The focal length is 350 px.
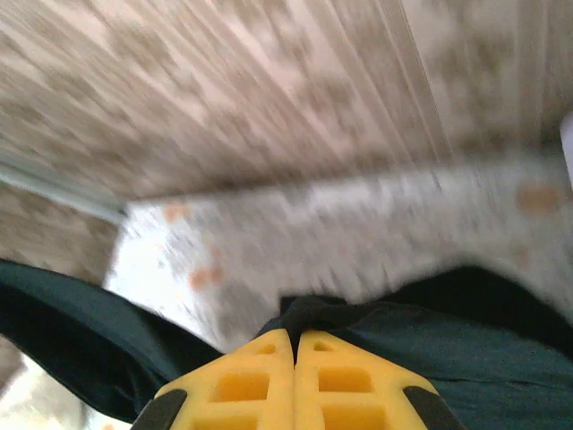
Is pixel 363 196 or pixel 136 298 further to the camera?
pixel 136 298

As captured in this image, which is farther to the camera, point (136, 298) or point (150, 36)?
point (136, 298)

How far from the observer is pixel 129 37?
33.5cm

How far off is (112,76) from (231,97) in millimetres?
138

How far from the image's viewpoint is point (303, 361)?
0.072 m

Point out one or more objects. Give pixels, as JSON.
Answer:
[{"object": "shirt", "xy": [466, 332]}]

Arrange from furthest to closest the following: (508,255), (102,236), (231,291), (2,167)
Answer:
1. (102,236)
2. (2,167)
3. (231,291)
4. (508,255)

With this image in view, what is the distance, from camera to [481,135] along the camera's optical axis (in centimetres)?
39.6

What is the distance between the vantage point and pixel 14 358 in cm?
66.7

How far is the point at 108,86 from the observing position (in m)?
0.415

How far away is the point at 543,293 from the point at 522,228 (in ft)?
0.229

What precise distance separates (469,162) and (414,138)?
3.15 inches

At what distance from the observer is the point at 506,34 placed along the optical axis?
273 mm

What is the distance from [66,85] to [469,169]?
50.6 cm

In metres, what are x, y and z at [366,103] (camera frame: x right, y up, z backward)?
(0.084, 0.120, -0.376)

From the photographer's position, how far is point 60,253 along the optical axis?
2.450 feet

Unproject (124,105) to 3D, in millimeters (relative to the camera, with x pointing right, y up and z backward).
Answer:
(-212, 141, -447)

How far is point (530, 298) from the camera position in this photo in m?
0.346
